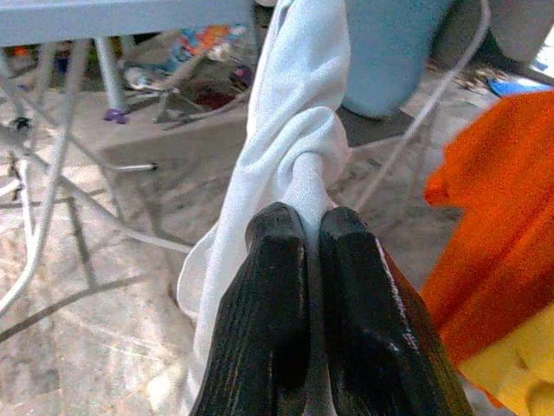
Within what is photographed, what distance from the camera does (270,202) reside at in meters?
0.114

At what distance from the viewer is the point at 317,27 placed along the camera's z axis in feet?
0.385

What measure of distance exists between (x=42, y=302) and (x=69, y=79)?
609mm

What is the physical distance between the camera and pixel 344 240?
0.241 feet

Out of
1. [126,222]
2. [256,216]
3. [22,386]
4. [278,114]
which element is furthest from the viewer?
[126,222]

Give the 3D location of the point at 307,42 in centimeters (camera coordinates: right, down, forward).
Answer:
(1.0, -5.4, 11.7)

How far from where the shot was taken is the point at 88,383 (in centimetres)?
79.5

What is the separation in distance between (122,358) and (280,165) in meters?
0.899

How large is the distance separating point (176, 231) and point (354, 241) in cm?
112.4

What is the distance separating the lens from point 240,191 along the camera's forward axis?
0.394 feet

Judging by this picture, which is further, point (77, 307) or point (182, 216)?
point (182, 216)

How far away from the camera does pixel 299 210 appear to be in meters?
0.092

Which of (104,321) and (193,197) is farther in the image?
(193,197)

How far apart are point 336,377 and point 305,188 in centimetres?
4.8

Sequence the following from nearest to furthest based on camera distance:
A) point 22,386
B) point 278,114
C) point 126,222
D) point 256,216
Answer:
point 256,216 → point 278,114 → point 22,386 → point 126,222

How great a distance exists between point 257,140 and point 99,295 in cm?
99.8

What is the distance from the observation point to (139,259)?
3.443 ft

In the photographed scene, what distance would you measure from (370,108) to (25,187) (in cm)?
103.8

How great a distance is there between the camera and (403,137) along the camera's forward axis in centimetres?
93.8

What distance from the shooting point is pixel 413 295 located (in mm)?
66

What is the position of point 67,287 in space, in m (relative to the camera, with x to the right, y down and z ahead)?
(-0.573, 0.227, 0.966)

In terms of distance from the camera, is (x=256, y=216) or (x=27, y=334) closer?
(x=256, y=216)

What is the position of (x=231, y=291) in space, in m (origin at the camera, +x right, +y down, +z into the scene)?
(-0.008, 0.016, 0.067)
